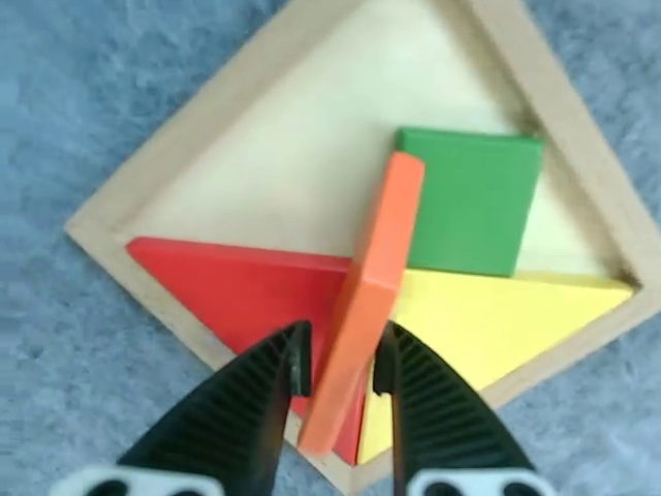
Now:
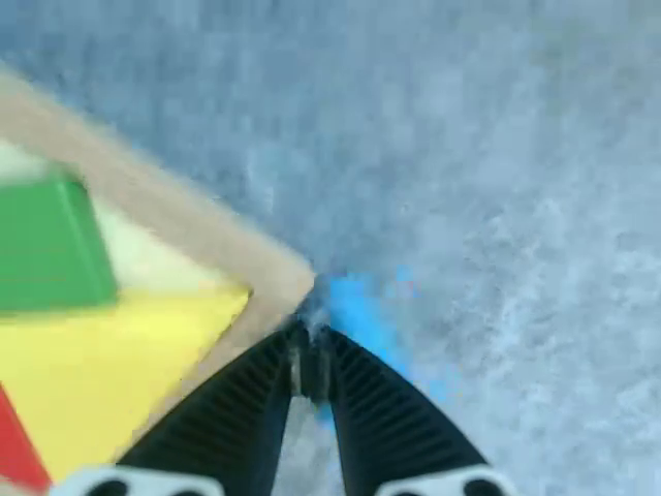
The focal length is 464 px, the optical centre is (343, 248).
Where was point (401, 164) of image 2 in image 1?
out of view
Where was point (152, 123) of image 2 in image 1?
[610, 113]
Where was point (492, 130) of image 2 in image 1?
out of view
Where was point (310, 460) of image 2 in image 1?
[571, 447]
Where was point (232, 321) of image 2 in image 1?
[611, 306]
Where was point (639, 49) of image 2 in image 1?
out of view
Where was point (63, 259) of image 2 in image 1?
[503, 214]
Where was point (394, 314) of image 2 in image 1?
out of view
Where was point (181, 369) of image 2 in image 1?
[541, 338]
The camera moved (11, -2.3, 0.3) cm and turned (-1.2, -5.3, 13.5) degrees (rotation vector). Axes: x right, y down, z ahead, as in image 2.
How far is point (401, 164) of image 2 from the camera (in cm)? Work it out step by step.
Match in image 1: out of view, so can't triangulate
Depth by eye ≈ 10.9 cm
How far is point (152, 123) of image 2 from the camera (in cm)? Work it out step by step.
Match in image 1: (610, 113)
Lens distortion: small
Without the rotation = (610, 113) rotated by (1.2, 5.3, -13.5) degrees = (629, 27)
Shift in x = 629 - 152 = 477 px
Pixels from centre = 629 - 343 = 286 px
Depth = (focal length * move right - pixels from centre * move ahead) / shift = (464 * 11 - 286 * 0.3) / 477 = (5104 - 85.8) / 477 = 5018.2 / 477 = 10.5 cm
